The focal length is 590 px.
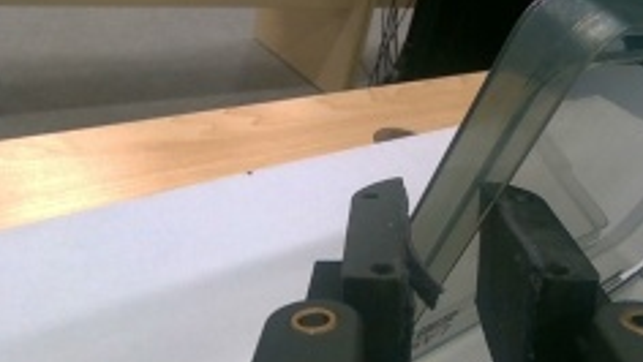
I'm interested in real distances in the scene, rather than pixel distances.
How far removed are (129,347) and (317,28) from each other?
1876mm

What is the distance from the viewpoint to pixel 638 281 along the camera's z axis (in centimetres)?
25.4

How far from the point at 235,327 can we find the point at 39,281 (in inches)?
3.11

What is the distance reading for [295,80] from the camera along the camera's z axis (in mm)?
2099

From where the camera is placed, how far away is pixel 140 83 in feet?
6.132

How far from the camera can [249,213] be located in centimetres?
30.5

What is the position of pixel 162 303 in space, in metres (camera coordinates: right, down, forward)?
(-0.064, 0.050, 0.245)

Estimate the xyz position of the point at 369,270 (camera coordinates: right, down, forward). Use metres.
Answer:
(0.007, 0.013, 0.082)

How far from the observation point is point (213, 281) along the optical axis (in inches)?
10.24

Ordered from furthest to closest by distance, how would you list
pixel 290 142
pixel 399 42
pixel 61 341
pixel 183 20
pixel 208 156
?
pixel 183 20 > pixel 399 42 > pixel 290 142 > pixel 208 156 > pixel 61 341

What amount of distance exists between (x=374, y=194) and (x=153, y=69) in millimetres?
1951

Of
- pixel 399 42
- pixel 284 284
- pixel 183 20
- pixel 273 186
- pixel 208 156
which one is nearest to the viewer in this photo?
pixel 284 284

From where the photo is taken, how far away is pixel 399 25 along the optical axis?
1.914m

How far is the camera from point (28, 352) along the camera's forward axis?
21.5 centimetres

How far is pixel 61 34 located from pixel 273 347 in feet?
7.172

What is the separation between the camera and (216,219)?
297 millimetres

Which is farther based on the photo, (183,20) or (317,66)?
(183,20)

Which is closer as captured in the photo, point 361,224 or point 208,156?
point 361,224

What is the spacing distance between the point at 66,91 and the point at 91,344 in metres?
1.673

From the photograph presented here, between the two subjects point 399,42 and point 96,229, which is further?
point 399,42

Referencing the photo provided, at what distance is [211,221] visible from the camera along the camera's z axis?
0.965 feet

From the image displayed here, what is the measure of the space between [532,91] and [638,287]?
21.2 centimetres

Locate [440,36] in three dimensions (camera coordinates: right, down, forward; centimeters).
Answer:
(30.1, -36.1, 149.1)
